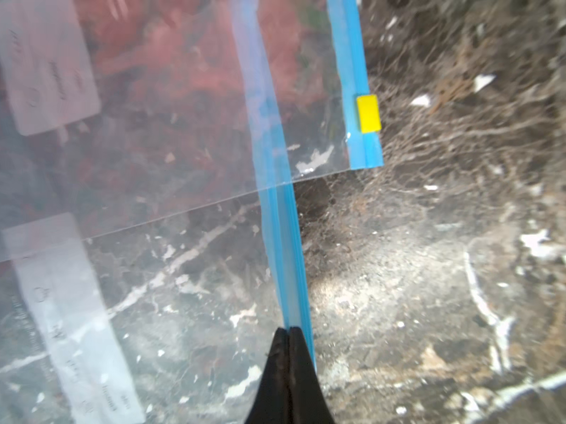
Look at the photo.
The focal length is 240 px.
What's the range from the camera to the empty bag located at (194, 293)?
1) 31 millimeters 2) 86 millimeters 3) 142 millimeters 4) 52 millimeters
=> 3
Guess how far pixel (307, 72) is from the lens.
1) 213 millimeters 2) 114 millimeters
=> 2
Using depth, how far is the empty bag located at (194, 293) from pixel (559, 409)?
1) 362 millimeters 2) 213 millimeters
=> 2
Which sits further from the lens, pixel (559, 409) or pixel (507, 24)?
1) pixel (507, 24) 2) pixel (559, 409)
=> 2
